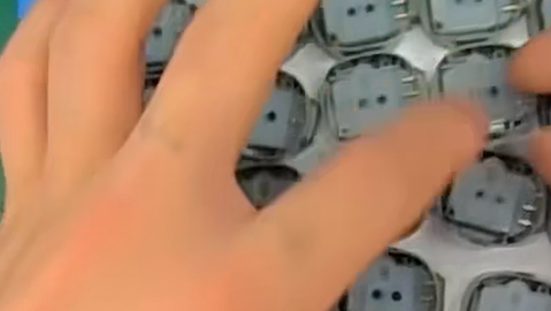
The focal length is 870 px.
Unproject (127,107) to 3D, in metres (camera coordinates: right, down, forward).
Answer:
(-0.030, -0.010, 0.175)

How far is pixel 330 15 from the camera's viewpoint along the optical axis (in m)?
0.236

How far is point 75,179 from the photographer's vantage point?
0.173m

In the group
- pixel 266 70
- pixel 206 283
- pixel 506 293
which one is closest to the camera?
pixel 206 283

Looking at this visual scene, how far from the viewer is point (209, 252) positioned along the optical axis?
155 millimetres

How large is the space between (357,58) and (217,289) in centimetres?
10.1

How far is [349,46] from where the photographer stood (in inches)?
9.27

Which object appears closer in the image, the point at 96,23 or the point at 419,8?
the point at 96,23

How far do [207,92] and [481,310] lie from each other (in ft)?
0.345

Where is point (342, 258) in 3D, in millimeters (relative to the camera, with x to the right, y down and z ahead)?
(13, 19, 163)

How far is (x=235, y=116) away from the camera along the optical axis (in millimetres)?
169

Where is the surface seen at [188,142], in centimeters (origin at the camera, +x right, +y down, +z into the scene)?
(-1.6, -0.3, 16.4)

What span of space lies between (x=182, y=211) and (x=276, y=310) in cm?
2.5

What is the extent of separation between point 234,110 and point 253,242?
1.09 inches

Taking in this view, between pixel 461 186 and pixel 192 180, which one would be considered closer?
pixel 192 180

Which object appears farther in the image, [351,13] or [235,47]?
[351,13]

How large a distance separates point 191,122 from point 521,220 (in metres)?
0.106

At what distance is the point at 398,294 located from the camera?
9.06 inches

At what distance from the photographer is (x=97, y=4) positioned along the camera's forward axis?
17.0 cm

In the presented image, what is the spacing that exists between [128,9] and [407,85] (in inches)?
3.51

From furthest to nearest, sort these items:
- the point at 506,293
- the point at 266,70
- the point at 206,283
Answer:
the point at 506,293 → the point at 266,70 → the point at 206,283

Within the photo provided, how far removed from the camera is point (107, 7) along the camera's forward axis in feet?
0.560

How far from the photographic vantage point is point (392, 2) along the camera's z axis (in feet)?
0.773
